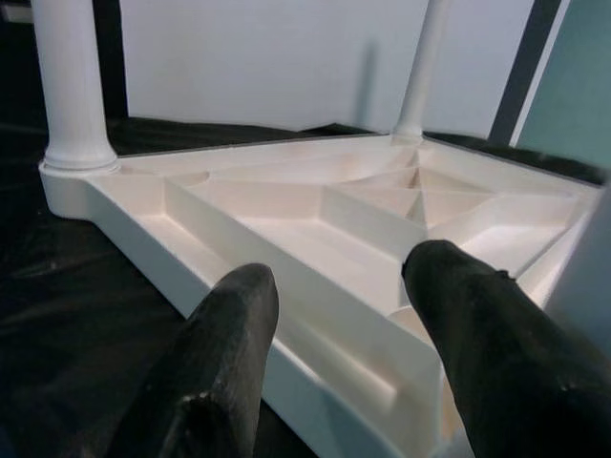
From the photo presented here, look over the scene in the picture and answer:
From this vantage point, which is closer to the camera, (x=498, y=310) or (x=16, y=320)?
(x=498, y=310)

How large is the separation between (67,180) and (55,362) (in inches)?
6.15

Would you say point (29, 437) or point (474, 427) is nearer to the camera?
point (474, 427)

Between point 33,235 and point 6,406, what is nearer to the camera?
point 6,406

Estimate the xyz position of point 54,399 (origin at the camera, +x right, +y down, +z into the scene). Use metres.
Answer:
(-0.110, 0.074, 0.165)

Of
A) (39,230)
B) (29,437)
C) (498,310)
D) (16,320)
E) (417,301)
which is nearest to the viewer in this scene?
(498,310)

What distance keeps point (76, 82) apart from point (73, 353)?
190 mm

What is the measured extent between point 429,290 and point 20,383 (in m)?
0.18

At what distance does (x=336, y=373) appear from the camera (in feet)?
0.55

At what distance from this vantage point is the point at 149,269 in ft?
0.79

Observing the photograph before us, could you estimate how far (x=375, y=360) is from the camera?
0.16 meters

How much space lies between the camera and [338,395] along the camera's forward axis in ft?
0.44

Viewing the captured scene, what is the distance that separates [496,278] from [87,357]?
0.19 metres

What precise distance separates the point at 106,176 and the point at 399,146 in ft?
1.26

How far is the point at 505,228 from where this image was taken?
0.36 meters

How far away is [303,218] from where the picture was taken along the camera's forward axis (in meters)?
0.34

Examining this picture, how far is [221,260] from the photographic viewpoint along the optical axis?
26.1 cm

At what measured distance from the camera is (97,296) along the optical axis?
22.8cm

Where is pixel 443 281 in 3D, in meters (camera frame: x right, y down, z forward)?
(0.029, 0.011, 0.084)

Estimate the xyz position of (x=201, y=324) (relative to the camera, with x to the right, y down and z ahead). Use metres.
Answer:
(-0.019, 0.017, 0.069)

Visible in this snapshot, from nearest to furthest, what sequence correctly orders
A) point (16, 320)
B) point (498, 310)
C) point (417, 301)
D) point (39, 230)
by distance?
point (498, 310) → point (417, 301) → point (16, 320) → point (39, 230)

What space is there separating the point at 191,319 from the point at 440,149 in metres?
0.54

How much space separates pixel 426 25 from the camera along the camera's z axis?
478mm
